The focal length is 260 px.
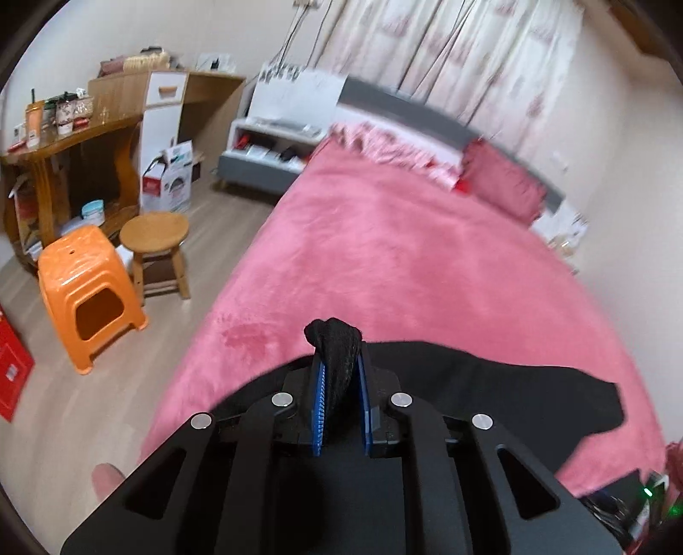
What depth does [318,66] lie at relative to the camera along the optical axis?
1208mm

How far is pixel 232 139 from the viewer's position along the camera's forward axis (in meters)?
1.280

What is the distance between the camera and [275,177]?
133.1cm

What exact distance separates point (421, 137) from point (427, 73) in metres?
0.453

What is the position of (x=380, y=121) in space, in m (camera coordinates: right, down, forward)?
(0.230, -0.998, 1.363)

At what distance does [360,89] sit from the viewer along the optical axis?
1.255 metres

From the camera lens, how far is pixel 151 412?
19.38 inches

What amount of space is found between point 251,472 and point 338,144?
4.273ft

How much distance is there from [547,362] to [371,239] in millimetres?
419

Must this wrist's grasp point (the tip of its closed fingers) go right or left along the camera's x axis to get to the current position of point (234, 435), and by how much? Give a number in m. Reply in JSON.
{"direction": "left", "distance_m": 0.032}

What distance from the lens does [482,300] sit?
444 mm

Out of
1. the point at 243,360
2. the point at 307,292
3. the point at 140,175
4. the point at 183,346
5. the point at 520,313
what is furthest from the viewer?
the point at 140,175

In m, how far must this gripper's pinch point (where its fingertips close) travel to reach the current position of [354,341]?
0.019

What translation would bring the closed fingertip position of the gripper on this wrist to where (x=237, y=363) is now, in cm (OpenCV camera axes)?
(-10.0, 4.0, 10.0)

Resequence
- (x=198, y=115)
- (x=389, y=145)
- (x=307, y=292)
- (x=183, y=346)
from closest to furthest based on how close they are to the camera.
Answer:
1. (x=307, y=292)
2. (x=183, y=346)
3. (x=389, y=145)
4. (x=198, y=115)

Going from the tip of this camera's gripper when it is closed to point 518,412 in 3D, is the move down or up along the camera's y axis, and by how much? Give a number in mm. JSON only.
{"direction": "down", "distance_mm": 119}

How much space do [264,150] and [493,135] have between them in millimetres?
1517

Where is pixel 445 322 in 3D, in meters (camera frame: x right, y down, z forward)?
(0.148, 0.053, 0.357)

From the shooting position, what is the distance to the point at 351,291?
350mm

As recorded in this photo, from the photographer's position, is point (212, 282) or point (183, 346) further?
point (212, 282)

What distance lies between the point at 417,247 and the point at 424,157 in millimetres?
1116

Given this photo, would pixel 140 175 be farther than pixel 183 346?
Yes

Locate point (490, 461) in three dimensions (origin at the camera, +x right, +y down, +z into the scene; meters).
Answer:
(0.038, 0.045, 0.048)

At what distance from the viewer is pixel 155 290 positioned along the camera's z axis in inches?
30.21

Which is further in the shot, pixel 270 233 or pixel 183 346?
pixel 183 346

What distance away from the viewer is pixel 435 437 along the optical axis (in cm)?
6.0

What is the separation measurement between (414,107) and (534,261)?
1140 millimetres
